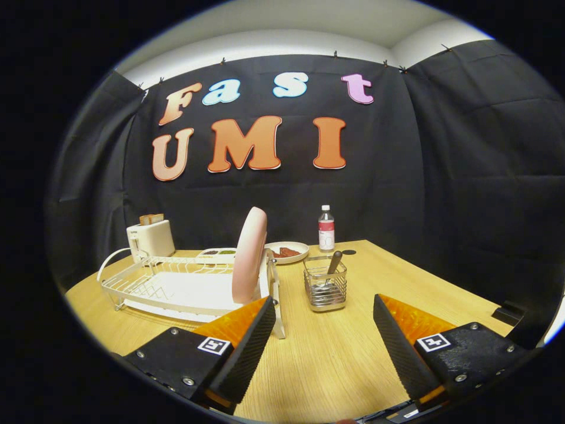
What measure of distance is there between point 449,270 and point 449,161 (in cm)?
61.2

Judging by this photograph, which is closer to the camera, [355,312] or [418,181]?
[355,312]

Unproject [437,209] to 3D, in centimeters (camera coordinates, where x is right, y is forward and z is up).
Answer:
(74.1, 71.3, 2.1)

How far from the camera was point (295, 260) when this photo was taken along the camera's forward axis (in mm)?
598

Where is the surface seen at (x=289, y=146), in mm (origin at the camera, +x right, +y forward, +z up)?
(23, 822, 334)

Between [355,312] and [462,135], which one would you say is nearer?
[355,312]

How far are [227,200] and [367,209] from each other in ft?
2.111

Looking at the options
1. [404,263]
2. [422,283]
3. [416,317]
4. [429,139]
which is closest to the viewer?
[416,317]

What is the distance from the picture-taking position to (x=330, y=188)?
832 millimetres

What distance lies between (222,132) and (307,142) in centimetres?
41.4

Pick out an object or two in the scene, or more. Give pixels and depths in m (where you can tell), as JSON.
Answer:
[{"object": "wire basket", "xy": [326, 288]}, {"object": "white dish rack", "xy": [176, 285], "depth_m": 0.413}, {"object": "wooden table", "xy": [339, 353], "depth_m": 0.181}]

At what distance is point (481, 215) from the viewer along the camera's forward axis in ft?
1.530

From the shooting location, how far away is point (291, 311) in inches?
12.54

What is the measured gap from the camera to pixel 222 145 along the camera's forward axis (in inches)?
32.55

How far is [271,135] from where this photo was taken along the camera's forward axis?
2.684 ft

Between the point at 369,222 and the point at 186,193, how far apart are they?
0.886 m

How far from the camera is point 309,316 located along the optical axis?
29.1 centimetres

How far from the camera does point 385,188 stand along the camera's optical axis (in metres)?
0.818
